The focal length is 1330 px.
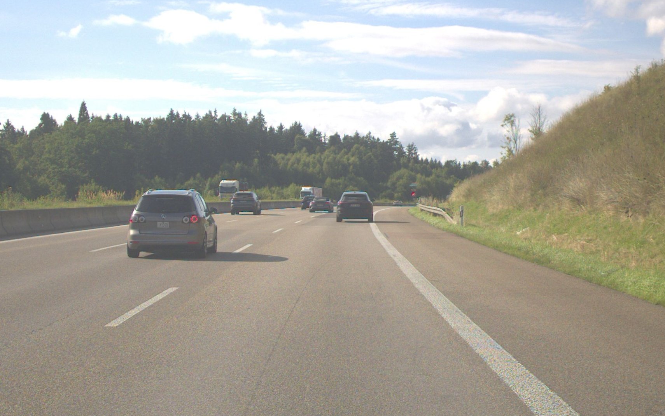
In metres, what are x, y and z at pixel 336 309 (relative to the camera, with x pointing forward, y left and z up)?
(17.29, -0.06, -1.31)

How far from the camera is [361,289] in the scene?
20505 mm

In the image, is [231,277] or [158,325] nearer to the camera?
[158,325]

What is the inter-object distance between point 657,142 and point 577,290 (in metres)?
27.2

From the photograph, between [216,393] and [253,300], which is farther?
[253,300]

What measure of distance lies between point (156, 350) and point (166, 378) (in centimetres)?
179

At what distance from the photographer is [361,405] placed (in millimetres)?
9542

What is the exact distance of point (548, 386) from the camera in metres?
10.6

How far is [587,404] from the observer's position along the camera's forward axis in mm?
9635

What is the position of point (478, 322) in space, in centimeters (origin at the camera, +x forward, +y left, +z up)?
(1560, -171, -133)

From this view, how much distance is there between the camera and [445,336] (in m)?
14.1

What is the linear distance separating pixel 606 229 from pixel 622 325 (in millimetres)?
23423

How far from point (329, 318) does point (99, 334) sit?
122 inches

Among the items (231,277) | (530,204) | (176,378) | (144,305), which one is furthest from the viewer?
(530,204)

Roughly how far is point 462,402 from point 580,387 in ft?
4.17

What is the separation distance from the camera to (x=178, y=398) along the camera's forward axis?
9.78m

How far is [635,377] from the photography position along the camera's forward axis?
11128 millimetres

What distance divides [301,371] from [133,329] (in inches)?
149

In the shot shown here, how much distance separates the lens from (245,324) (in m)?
15.3

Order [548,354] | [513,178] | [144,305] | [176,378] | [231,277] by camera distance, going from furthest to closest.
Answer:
[513,178], [231,277], [144,305], [548,354], [176,378]

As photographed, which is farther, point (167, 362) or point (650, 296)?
point (650, 296)

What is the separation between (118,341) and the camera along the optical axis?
13.4m

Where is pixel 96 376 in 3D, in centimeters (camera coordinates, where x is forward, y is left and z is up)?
(1082, 191, -136)
